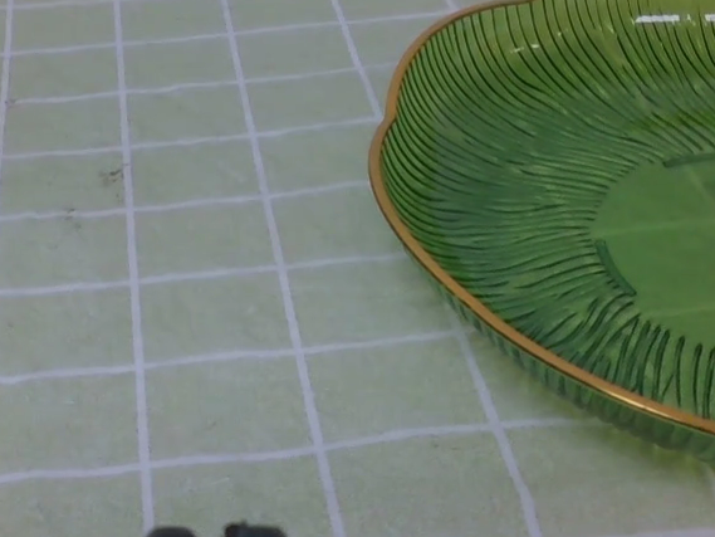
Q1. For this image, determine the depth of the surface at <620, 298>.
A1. It's 36.7 cm away.

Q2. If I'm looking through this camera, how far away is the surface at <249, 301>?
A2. It's roughly 36.0 cm from the lens.

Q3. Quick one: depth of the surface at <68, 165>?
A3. Depth: 41.7 cm.

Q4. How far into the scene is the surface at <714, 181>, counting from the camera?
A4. The surface at <714, 181> sits about 41.8 cm away.

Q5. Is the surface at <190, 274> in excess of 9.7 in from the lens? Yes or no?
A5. yes

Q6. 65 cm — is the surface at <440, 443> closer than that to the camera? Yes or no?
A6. yes

